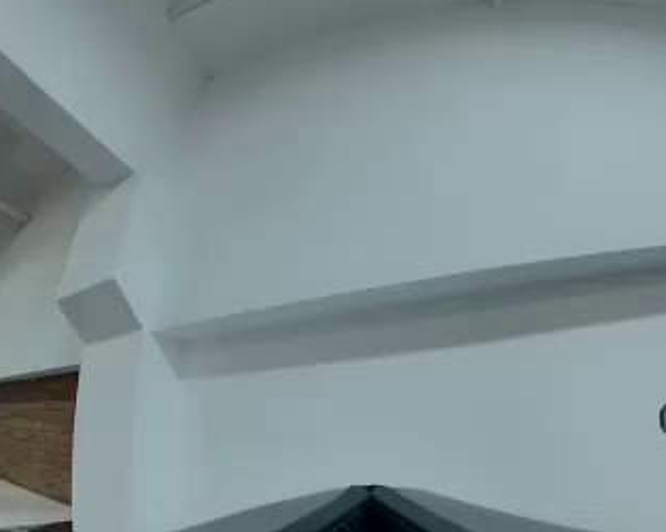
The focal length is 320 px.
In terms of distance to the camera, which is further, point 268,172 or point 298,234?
point 268,172

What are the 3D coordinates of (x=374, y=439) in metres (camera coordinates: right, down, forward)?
(0.102, 0.446, 0.737)

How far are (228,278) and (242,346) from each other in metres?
0.229

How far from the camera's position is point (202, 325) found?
0.943m

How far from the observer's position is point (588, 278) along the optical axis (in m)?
0.732

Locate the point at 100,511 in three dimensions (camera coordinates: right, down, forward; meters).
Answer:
(-0.761, 0.723, 0.710)

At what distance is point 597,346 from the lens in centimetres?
64.5

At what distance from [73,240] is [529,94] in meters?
1.750

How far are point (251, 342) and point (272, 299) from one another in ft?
0.761

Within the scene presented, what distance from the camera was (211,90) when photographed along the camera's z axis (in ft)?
5.405

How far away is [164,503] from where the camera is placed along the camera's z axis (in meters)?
0.775

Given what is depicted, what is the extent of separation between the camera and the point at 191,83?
159.1 centimetres

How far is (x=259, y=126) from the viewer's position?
1.285 m

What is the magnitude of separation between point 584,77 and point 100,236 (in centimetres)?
180.3

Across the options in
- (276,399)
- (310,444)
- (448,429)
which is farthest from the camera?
(276,399)

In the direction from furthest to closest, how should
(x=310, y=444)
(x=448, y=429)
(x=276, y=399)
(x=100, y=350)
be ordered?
(x=100, y=350)
(x=276, y=399)
(x=310, y=444)
(x=448, y=429)

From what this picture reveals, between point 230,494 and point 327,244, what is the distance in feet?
2.603

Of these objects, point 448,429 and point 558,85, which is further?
point 558,85

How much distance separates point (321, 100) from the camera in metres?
1.233

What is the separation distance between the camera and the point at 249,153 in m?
1.211

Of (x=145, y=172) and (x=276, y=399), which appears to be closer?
(x=276, y=399)

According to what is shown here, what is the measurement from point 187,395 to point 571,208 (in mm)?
1290

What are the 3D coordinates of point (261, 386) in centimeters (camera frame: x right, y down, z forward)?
(-22.2, 36.0, 91.7)
